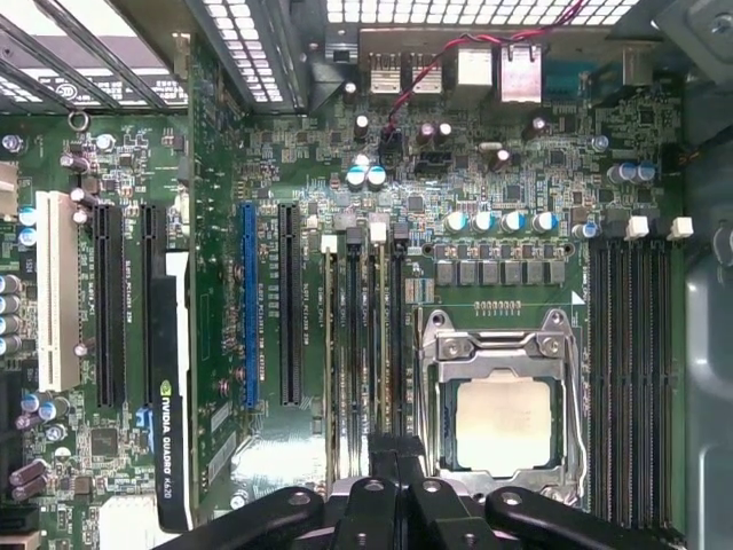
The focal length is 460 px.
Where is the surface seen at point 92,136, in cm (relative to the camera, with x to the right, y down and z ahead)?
(-12.5, -6.6, 20.6)

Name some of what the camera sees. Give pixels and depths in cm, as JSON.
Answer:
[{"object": "green motherboard", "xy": [515, 149], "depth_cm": 21.2}]

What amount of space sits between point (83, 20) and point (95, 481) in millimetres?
189

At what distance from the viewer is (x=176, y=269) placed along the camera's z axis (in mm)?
141

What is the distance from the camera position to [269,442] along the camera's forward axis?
20.9 centimetres

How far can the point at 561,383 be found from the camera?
0.682 feet

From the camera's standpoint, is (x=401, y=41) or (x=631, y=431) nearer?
(x=401, y=41)

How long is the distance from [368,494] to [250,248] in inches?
4.88

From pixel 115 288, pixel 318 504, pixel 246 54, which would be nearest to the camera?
pixel 318 504

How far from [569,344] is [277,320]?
0.443 ft

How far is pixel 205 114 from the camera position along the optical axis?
5.78 inches

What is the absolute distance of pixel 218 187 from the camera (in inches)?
6.25

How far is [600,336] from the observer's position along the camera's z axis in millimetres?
211

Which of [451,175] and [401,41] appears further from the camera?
[451,175]

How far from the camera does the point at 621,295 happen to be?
0.683 feet

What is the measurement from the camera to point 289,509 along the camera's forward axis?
102mm

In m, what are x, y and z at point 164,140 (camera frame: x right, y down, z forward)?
(-0.092, -0.065, 0.207)

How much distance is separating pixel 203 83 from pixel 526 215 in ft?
0.48
